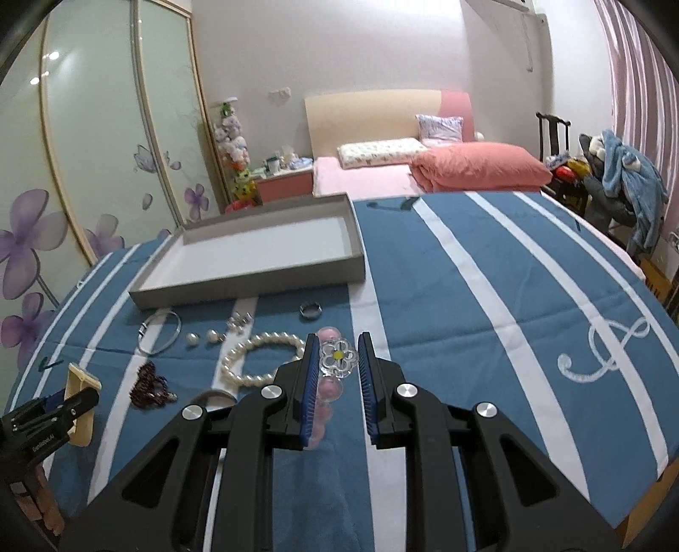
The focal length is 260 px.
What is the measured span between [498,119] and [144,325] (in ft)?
9.605

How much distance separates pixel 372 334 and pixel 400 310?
0.040 m

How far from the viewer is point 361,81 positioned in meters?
1.757

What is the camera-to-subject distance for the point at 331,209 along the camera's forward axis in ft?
1.439

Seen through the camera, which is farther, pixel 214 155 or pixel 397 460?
pixel 214 155

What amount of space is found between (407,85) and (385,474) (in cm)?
247.7

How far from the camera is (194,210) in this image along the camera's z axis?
1.680 m

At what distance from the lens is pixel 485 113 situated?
1870 mm

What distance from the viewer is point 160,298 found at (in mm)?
286

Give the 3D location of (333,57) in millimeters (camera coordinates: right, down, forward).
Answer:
(-42, -1805, 1618)

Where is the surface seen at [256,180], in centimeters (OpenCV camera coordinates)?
(-65.2, -75.3, 191.3)

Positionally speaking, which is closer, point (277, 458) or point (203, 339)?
point (277, 458)

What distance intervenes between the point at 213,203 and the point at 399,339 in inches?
87.18

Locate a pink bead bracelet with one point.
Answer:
(335, 361)

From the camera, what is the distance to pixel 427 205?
44.0 centimetres

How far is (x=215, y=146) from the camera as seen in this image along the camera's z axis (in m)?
1.932

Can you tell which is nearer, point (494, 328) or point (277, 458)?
point (277, 458)

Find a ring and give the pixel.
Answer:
(311, 310)

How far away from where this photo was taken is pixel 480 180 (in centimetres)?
103.4
